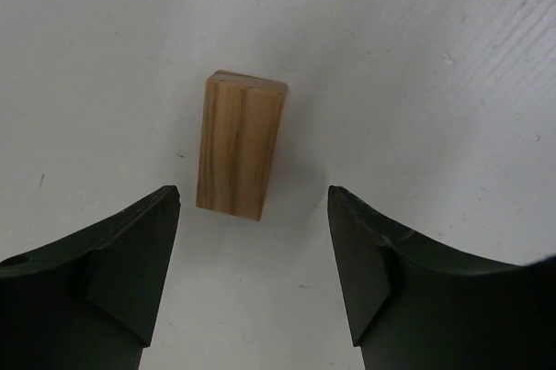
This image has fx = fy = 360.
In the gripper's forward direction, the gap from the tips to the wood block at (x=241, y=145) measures 0.4 in.
